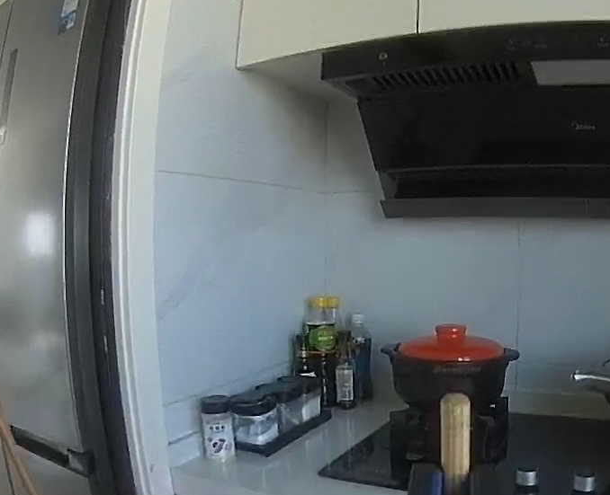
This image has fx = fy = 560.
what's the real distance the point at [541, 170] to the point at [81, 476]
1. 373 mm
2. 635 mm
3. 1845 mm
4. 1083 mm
4

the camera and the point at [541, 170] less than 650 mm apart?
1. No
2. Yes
1

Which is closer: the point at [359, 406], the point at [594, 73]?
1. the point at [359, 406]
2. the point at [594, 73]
2

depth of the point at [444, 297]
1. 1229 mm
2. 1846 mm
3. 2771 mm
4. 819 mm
1

